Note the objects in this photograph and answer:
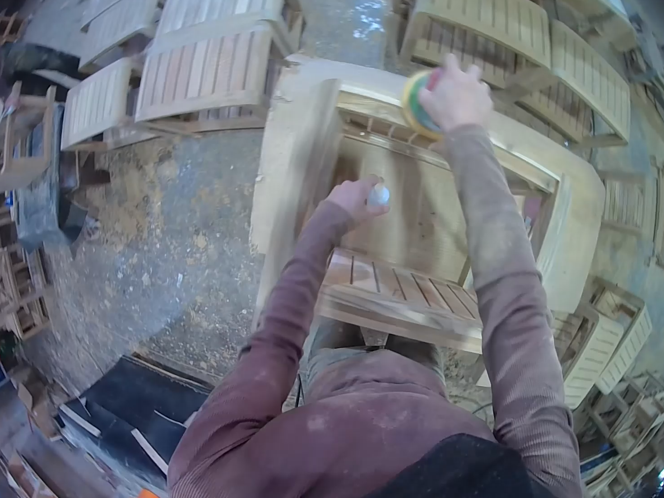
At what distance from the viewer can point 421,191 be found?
69.5 centimetres

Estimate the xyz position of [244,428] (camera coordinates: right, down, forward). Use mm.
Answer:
(-73, 149, 188)

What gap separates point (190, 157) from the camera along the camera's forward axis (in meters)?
1.185

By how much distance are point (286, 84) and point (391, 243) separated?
52.0 cm

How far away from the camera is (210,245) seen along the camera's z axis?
1276 mm

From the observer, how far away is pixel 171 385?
131.2 cm

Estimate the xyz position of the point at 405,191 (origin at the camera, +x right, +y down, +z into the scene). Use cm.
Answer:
(19.1, -15.0, 69.8)

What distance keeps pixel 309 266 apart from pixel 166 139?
50.46 inches

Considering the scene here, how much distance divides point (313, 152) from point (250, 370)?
317 millimetres

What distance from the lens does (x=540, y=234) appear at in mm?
406

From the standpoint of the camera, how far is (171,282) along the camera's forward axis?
4.398 feet

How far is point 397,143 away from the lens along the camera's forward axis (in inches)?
25.19

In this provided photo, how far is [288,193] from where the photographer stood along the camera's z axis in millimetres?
417

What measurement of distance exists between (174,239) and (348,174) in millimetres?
1045

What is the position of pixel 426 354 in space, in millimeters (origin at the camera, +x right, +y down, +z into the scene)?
(205, 228, 549)

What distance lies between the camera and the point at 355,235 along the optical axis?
28.89 inches

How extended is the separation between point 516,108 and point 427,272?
94.8 cm

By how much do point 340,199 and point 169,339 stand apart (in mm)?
1585
